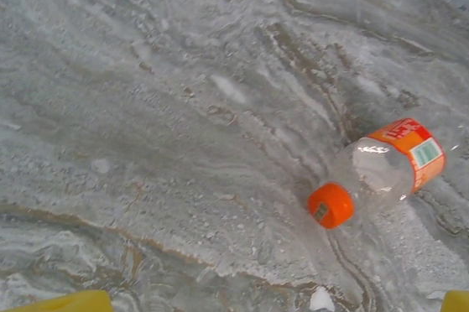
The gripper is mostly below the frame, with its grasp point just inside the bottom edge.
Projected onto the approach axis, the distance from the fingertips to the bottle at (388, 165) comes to 16.4 cm.
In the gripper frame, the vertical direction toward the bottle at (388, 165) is down.
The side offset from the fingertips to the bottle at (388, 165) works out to 8.6 cm to the right.
